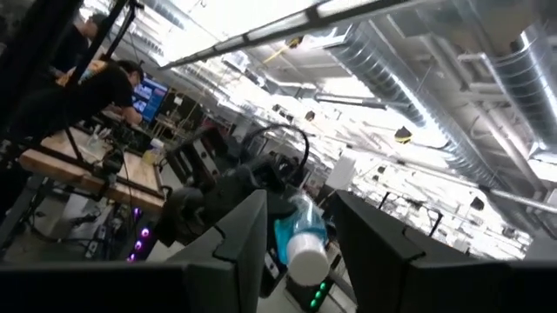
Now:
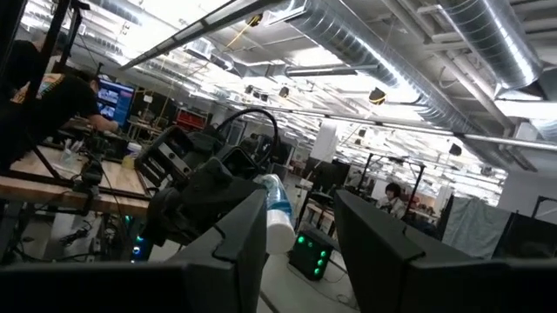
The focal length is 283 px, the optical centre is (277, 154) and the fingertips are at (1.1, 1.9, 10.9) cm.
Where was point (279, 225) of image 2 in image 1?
[313, 253]
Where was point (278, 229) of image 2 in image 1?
[312, 258]
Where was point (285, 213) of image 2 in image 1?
[319, 240]
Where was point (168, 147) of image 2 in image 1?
[202, 145]
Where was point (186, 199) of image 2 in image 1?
[208, 203]
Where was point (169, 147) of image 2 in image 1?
[203, 145]
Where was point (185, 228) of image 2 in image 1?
[199, 232]
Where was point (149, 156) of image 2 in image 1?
[181, 151]
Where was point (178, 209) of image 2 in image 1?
[197, 212]
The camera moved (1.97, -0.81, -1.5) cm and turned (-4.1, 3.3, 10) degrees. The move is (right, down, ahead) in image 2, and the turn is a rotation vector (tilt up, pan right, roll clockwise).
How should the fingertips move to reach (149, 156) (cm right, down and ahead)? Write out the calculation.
Same point in image 1: (181, 151)
Lens distortion: small, but the parallax is too slight for a reliable depth
Estimated depth: about 27.0 cm
Right of the camera = (x - centre x) * depth / focal length = (149 - 277) * 27.0 / 283 = -12.2 cm
Down from the camera = (y - centre y) * depth / focal length = (156 - 154) * 27.0 / 283 = 0.2 cm
From the fingertips = (right, down, depth) - fingertips = (-12.2, 0.2, 27.0) - (1.1, 1.9, 10.9) = (-13.3, -1.7, 16.1) cm
Between the fingers? no
